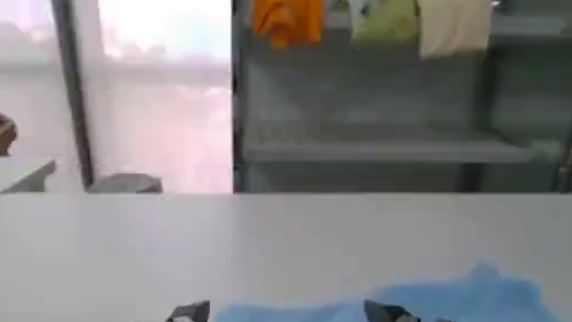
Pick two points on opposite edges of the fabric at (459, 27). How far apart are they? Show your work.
Real size ≈ 19.1 cm
Endpoints: (421, 27), (490, 27)
Size in pixels = 490 − 421 = 69 px
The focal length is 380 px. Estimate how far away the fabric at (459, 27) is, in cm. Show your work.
Depth = focal length × real size / size in pixels = 380 × 19.1 / 69 = 105.2 cm
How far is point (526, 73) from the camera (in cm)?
139.1
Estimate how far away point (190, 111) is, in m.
1.617
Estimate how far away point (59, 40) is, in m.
1.513
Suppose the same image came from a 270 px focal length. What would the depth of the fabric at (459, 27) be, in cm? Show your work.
Depth = focal length × real size / size in pixels = 270 × 19.1 / 69 = 74.7 cm
